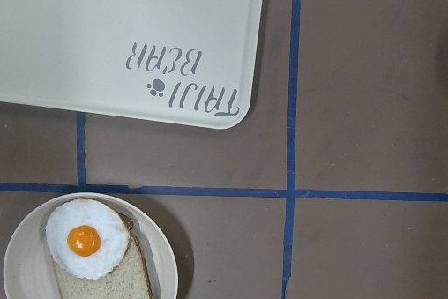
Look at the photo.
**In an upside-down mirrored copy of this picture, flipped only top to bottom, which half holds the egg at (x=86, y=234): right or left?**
Left

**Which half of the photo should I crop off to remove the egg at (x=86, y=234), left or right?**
Left

